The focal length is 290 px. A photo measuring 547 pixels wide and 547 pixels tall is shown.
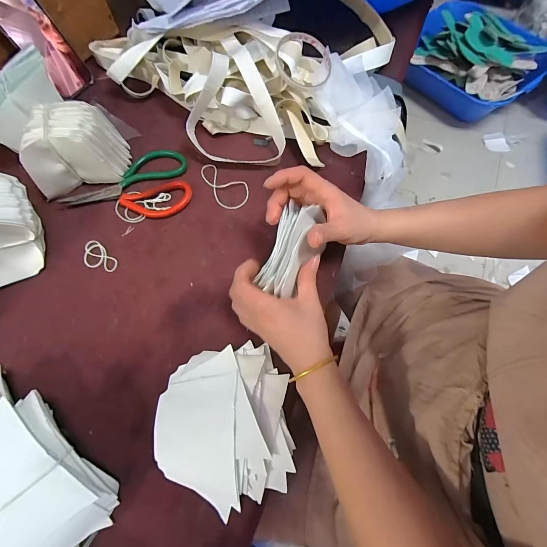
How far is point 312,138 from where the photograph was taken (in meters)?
0.469

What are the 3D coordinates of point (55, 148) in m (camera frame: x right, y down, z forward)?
(-0.283, -0.162, 0.382)

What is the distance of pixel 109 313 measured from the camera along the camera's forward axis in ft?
1.244

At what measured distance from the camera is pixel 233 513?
29.8 cm

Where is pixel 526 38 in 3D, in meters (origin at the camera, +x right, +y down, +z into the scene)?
(1.065, -0.993, 1.244)

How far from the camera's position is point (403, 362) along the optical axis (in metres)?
0.369

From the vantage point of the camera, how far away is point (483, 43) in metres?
1.213

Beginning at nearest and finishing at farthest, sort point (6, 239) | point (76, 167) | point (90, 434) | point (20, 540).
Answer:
point (20, 540)
point (90, 434)
point (6, 239)
point (76, 167)

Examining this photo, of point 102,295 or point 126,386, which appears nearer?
point 126,386

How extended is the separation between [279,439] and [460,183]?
1.327 m

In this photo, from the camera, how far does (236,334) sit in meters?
0.362

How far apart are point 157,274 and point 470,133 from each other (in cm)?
151.8

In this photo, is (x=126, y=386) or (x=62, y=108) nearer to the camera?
(x=126, y=386)

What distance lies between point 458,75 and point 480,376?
1.523 metres

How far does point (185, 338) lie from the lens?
1.194 feet

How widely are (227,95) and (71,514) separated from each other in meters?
0.501

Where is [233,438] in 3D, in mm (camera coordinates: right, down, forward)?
(-41, 172, 306)

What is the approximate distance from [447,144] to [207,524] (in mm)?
1544

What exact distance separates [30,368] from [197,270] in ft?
0.732

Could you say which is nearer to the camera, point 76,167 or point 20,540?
point 20,540

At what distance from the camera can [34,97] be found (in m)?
0.403

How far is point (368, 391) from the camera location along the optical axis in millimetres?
417

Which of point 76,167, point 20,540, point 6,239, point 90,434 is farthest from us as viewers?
point 76,167
